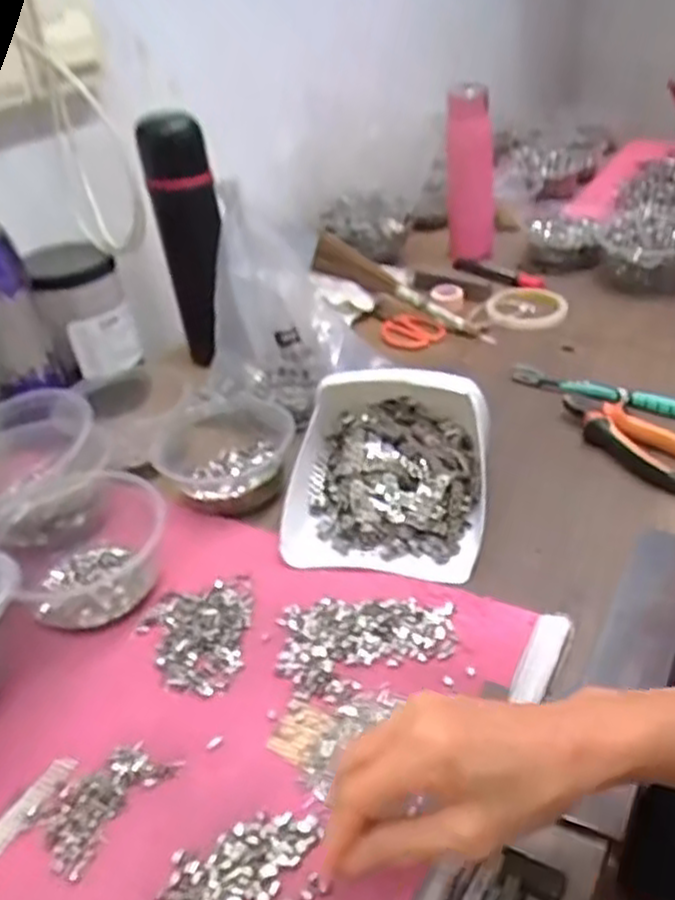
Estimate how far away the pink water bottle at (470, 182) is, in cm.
106.2
